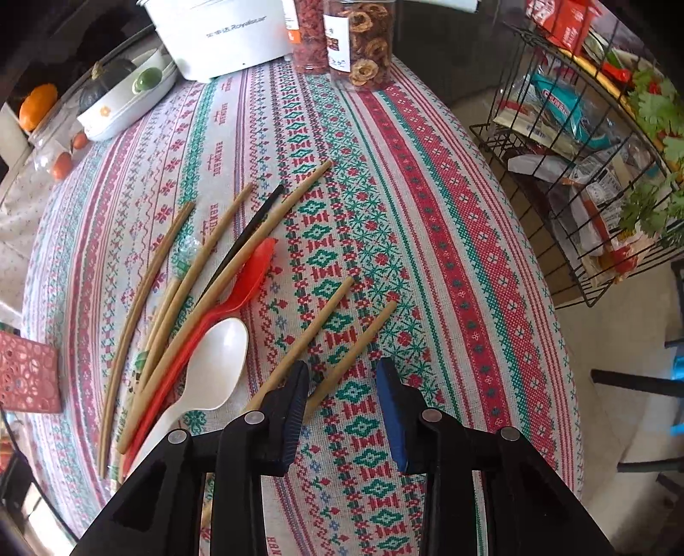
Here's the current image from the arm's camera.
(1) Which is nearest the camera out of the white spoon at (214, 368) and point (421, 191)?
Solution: The white spoon at (214, 368).
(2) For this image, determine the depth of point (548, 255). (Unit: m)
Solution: Approximately 0.272 meters.
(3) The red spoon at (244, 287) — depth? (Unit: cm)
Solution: Approximately 13.3 centimeters.
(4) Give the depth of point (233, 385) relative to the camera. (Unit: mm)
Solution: Approximately 112 millimeters.
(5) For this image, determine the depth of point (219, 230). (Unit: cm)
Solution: Approximately 14.8 centimeters.
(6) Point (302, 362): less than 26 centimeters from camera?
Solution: Yes.
